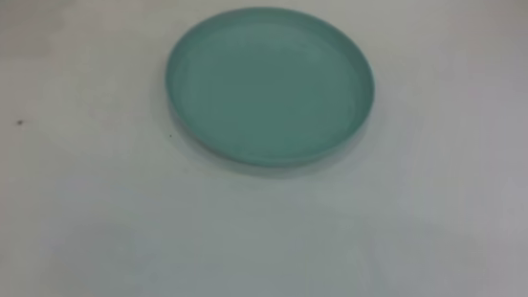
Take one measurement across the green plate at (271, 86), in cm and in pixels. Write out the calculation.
Actual span ≈ 20.5 cm
Opposite edges: (166, 87), (373, 87)
Span in the image = 373 - 166 = 207 px
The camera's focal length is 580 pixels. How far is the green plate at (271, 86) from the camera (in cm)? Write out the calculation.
Depth = focal length × actual span / span in the image = 580 × 20.5 / 207 = 57.4 cm
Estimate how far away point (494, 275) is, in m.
0.494
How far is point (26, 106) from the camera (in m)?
0.580
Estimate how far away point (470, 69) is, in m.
0.620
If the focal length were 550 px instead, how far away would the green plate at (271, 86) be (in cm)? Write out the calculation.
Depth = focal length × actual span / span in the image = 550 × 20.5 / 207 = 54.5 cm
